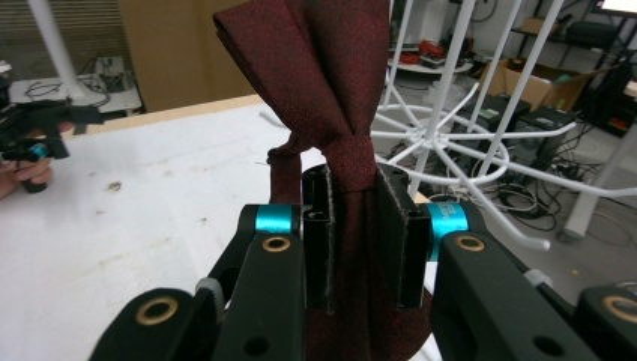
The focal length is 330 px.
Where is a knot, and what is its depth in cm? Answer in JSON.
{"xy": [347, 154], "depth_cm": 9.9}
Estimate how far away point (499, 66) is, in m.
2.10
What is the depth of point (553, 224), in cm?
136.3
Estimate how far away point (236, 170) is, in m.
0.52
